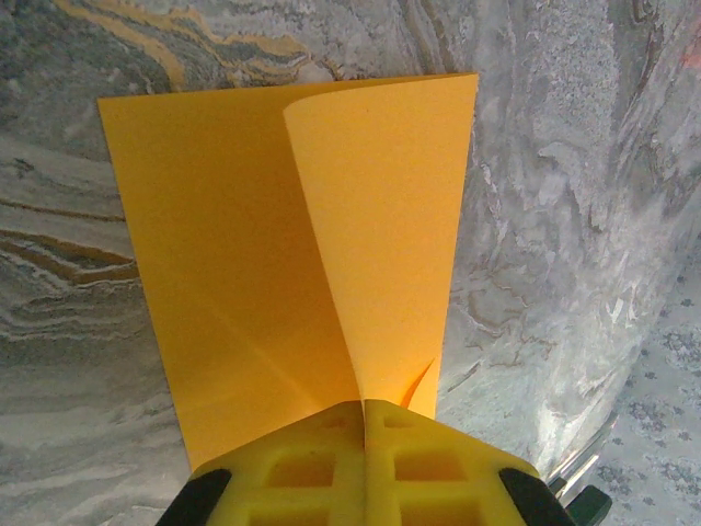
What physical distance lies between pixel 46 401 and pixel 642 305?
49.8 cm

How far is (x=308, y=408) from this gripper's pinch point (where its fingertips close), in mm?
36

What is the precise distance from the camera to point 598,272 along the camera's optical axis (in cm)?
28.2

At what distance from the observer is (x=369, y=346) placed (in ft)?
0.445

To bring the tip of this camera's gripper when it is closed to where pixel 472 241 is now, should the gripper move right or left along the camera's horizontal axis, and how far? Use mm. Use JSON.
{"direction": "right", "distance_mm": 41}

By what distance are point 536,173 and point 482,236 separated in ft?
0.120

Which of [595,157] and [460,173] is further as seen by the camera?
[595,157]

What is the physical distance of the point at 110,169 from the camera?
2.75 inches

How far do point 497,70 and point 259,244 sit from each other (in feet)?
0.298

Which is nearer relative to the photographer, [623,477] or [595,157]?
[595,157]

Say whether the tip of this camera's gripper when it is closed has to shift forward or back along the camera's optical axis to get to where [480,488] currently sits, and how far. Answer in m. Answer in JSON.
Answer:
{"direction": "back", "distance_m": 0.035}

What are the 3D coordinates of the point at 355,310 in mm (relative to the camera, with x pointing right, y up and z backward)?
(0, -14, -124)

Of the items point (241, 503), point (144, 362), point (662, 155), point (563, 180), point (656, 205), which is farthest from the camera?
point (656, 205)

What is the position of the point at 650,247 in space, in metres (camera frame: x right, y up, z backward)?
(0.246, 0.014, -0.356)

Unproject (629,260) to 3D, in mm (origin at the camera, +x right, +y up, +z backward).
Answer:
(209, 3, -325)

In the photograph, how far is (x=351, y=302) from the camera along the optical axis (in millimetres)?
122

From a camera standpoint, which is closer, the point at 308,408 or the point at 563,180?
the point at 308,408

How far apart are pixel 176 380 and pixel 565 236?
19.6 cm

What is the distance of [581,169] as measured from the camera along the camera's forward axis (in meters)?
0.199

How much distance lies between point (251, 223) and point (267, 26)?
1.47 inches

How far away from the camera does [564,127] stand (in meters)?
0.172

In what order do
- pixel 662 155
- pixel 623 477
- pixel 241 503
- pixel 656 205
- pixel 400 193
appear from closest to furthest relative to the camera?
pixel 241 503, pixel 400 193, pixel 662 155, pixel 656 205, pixel 623 477

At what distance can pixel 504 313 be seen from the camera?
0.663ft

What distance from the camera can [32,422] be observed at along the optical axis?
0.252 feet

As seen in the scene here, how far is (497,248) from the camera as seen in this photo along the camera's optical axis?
17.2cm

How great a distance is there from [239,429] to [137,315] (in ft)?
0.147

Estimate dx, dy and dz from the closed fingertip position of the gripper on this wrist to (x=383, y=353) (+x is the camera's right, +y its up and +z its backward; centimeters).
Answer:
(0.8, 0.5, -5.0)
